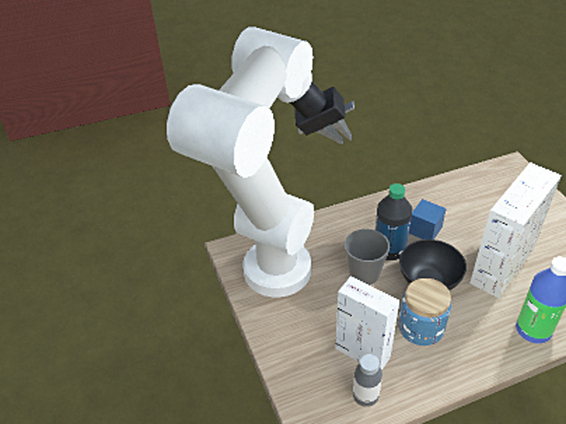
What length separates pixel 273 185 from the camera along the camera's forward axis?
3.253 ft

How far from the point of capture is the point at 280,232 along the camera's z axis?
3.519 feet

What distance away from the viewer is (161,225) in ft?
8.187

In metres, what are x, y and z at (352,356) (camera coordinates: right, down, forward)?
(0.121, 0.252, 1.076)

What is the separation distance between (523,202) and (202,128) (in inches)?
23.00

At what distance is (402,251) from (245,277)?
12.11 inches

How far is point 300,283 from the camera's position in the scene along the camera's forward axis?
3.875 ft

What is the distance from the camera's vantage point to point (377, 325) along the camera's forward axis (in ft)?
3.199

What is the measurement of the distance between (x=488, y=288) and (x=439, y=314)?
189 mm

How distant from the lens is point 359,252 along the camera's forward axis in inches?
48.12

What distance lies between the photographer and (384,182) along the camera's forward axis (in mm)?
2644

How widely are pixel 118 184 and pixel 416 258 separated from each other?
176.1cm

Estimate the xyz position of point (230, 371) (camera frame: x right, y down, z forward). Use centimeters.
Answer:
(-16.8, 51.2, 199.8)

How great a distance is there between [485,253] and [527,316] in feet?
0.443

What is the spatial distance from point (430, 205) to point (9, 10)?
2038mm

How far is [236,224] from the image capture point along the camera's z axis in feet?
3.666

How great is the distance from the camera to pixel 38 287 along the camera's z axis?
7.501ft

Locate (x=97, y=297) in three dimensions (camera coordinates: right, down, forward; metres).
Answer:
(-0.653, 0.303, 2.243)
